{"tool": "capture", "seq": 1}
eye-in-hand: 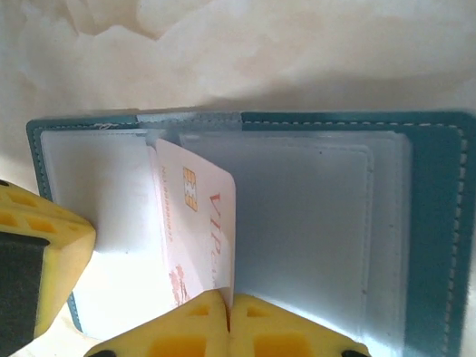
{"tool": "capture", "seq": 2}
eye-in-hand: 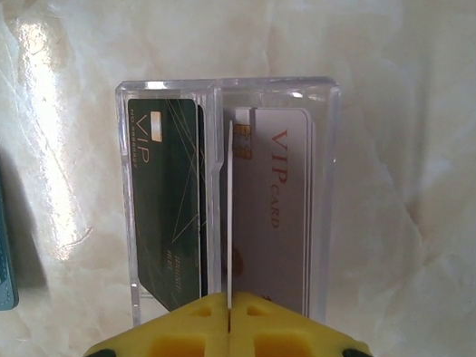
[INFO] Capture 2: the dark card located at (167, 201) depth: 0.13 meters.
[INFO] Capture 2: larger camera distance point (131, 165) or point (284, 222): Point (131, 165).
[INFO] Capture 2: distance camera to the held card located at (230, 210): 0.11 meters.
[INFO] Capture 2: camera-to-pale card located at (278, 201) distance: 0.11 meters.
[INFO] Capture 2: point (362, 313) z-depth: 0.18 meters.
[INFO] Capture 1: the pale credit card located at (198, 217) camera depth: 0.10 meters.
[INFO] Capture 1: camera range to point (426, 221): 0.10 meters.
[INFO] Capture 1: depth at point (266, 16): 0.10 meters.
